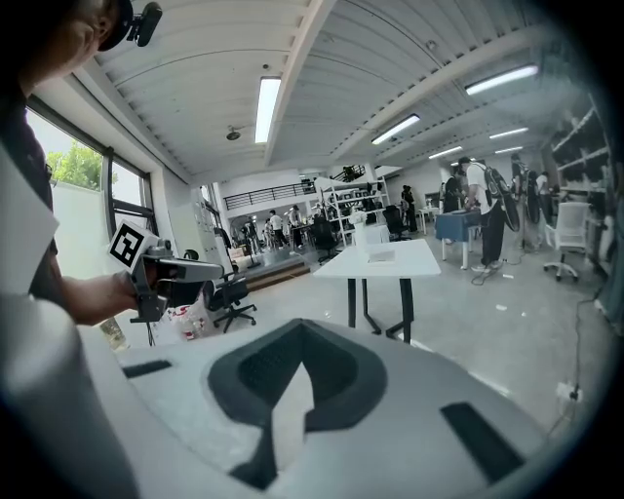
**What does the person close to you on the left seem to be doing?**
They seem to be holding a hand-held gripper device with a black-and-white square marker on it, perhaps to record a demonstration.

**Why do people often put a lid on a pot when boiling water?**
To keep heat in so it boils faster.

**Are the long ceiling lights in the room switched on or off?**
The long ceiling lights are switched on.

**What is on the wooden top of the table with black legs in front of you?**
The tabletop is white, not wooden; there are some pale items on it.

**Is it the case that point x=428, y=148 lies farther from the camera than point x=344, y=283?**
Yep

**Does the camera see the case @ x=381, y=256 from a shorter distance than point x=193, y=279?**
Nope

